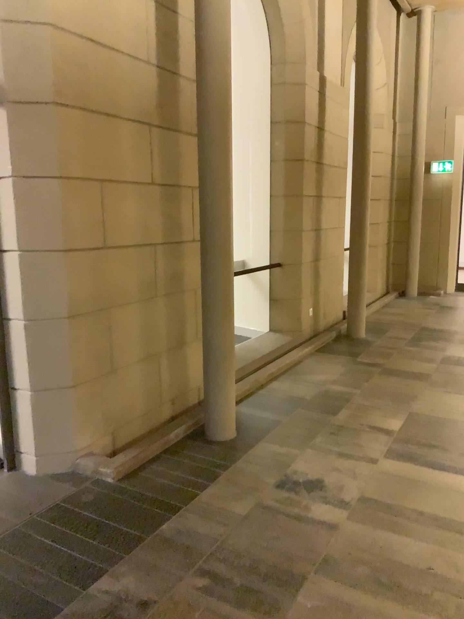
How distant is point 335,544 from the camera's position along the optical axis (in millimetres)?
2377

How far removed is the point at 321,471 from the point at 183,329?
1449mm

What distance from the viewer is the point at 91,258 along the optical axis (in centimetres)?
310

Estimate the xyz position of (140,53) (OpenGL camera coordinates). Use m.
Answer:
(-0.58, 1.59, -3.30)

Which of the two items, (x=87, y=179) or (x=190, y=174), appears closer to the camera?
(x=87, y=179)

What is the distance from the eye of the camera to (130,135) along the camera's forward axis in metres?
3.30

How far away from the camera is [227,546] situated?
2.35m

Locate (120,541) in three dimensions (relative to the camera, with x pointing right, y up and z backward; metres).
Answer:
(-0.51, -1.10, -2.38)

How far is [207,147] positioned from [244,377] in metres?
2.13

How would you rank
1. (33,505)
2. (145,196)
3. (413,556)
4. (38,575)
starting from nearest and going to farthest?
(38,575) → (413,556) → (33,505) → (145,196)

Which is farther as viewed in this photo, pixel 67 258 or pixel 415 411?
pixel 415 411

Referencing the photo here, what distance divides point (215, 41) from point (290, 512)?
104 inches

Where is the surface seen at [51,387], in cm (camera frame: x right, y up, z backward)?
(-105, -49, -299)

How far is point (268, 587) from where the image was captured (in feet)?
6.93

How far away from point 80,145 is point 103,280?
2.65 feet

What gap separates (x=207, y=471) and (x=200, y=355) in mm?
795

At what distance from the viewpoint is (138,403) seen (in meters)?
3.58

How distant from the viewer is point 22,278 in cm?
286

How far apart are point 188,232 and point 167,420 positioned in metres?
1.39

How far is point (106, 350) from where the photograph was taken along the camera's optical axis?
3268 mm

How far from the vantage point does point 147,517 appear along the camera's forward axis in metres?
2.58

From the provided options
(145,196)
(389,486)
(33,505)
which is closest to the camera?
(33,505)
